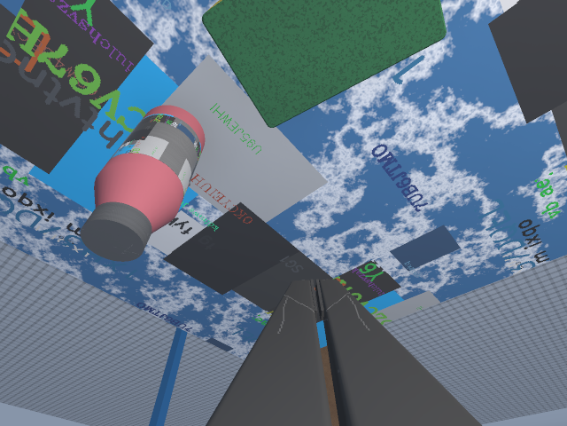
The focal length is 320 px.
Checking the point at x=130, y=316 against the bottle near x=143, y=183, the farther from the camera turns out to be the point at x=130, y=316.
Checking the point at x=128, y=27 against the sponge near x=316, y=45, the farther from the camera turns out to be the point at x=128, y=27.
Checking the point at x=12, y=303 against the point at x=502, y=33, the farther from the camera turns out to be the point at x=12, y=303.
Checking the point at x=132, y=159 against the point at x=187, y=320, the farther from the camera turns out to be the point at x=187, y=320.
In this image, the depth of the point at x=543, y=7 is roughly 7.4 in.
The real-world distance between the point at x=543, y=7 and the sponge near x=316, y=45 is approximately 5.6 in.
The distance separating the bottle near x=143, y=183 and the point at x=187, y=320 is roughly 11.9 in.
